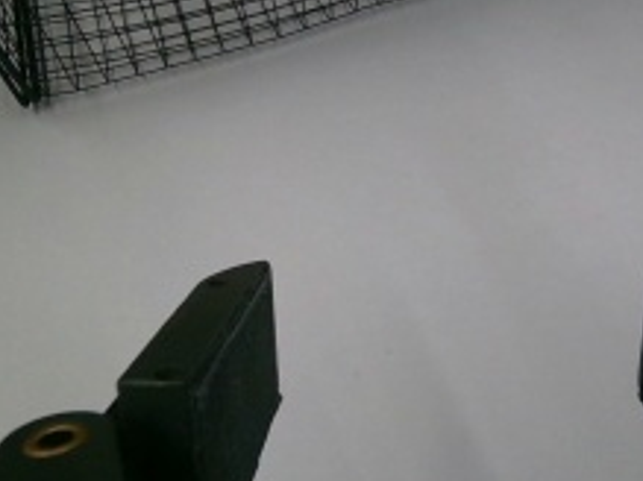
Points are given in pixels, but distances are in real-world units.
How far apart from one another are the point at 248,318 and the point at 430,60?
23.0 cm

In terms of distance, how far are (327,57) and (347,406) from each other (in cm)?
16.3

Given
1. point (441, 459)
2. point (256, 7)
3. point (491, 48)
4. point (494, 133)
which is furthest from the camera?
point (256, 7)

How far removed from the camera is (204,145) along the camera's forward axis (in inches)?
10.82

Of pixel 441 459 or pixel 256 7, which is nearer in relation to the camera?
pixel 441 459

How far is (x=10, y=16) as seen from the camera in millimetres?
321

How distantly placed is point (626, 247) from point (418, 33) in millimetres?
141

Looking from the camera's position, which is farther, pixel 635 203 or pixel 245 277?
pixel 635 203

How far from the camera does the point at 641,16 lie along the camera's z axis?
0.29 meters

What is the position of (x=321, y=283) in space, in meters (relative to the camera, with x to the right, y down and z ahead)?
(0.001, 0.016, 0.235)

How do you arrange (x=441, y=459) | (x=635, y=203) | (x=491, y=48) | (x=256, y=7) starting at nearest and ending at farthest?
(x=441, y=459) → (x=635, y=203) → (x=491, y=48) → (x=256, y=7)

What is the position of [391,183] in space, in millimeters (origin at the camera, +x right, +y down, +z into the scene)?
(29, -23, 255)

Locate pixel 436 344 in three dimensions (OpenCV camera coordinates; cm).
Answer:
(4.0, 3.6, 21.8)

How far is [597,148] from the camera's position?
0.26 meters

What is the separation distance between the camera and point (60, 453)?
0.07 meters

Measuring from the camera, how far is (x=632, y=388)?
7.94 inches

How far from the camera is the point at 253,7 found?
0.32 metres

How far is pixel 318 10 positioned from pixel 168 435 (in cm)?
27.7

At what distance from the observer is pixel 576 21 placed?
0.29 m

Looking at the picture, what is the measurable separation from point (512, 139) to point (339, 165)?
0.240ft

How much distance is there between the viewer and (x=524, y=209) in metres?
0.24

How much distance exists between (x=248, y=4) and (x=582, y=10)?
0.16 meters
